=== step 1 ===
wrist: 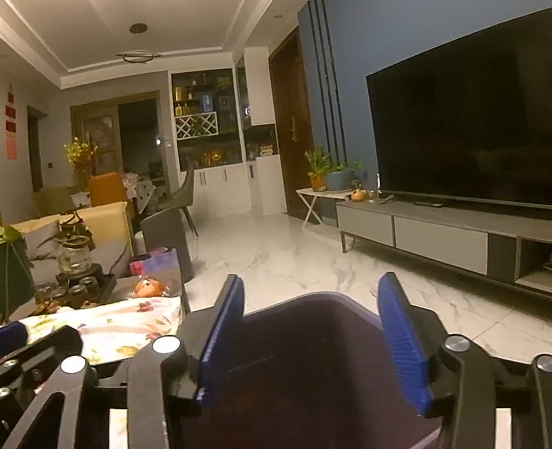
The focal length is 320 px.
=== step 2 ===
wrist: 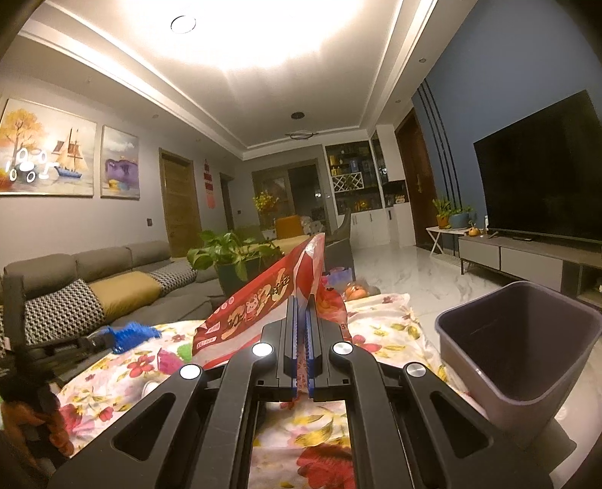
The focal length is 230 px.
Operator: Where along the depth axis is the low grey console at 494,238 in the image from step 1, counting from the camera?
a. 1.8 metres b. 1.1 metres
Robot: b
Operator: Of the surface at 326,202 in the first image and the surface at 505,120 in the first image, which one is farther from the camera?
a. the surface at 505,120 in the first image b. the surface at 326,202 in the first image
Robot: b
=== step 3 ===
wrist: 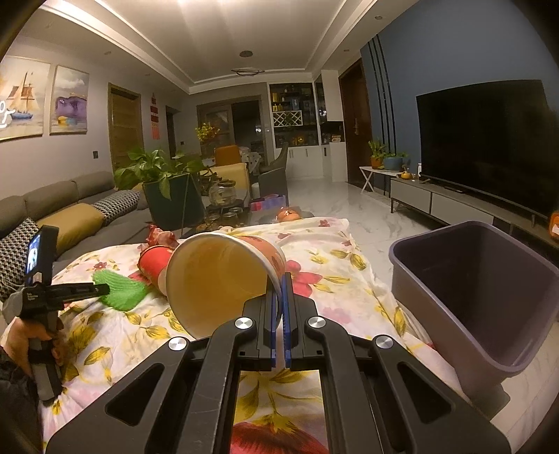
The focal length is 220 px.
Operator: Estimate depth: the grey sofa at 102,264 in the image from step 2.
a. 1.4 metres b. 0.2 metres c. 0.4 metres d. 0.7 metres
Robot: a
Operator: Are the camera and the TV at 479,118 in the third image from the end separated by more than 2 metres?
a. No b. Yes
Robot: a
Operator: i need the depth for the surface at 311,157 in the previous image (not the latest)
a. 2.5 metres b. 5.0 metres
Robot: b
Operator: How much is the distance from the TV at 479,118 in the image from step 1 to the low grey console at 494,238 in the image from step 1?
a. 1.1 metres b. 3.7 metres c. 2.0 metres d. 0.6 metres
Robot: d
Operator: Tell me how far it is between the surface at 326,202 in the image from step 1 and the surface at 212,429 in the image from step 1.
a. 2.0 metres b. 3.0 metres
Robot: b
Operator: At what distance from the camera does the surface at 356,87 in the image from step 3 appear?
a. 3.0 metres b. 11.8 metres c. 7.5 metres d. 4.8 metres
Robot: a
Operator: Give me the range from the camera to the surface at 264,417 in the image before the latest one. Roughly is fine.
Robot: 0.2 metres
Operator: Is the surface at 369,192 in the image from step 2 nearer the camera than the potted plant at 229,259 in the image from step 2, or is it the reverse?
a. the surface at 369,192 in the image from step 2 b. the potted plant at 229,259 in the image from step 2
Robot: b
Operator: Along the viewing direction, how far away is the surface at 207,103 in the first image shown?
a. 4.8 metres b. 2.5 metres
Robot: a
